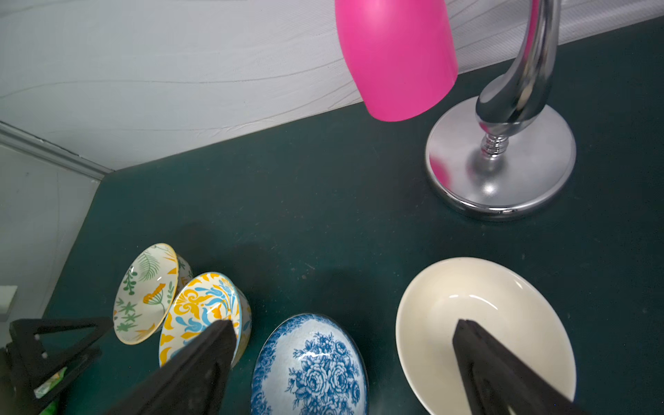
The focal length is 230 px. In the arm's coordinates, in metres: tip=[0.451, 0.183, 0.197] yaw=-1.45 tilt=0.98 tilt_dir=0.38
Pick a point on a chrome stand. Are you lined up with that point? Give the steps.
Chrome stand: at (494, 182)
Spot straight below the gripper: (397, 334)
Offset right in the picture: about 0.123 m
Offset up in the picture: about 0.139 m
Picture right, in the arm's axes = (cos(yaw), sin(yaw)) = (cos(-1.45), sin(-1.45)) = (0.121, -0.993)
Picture up, in the arm's axes = (-sin(yaw), cos(yaw)) = (0.993, 0.121)
Move = offset right * picture right + offset up * picture up = 0.123 * (0.121, -0.993) + 0.139 * (0.993, 0.121) = (0.153, -0.105) m
Goal = tip + move = (0.451, 0.183) + (0.153, -0.105) = (0.604, 0.078) m
Length of the move = sqrt(0.153^2 + (-0.105)^2) = 0.186 m
Lined up (within 0.02 m)? 0.186 >= 0.02, so no
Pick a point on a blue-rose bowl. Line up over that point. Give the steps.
Blue-rose bowl: at (310, 375)
Spot straight below the gripper: (397, 334)
Offset right in the picture: about -0.087 m
Offset up in the picture: about -0.036 m
Picture right, in the arm's axes = (cos(yaw), sin(yaw)) = (cos(-1.45), sin(-1.45)) = (0.121, -0.993)
Picture up, in the arm's axes = (-sin(yaw), cos(yaw)) = (0.993, 0.121)
Move = offset right * picture right + offset up * picture up = -0.087 * (0.121, -0.993) + (-0.036) * (0.993, 0.121) = (-0.046, 0.082) m
Goal = tip + move = (0.451, 0.183) + (-0.046, 0.082) = (0.405, 0.265) m
Length of the move = sqrt((-0.046)^2 + 0.082^2) = 0.094 m
Lined up before moving (within 0.02 m)? 0.094 >= 0.02, so no
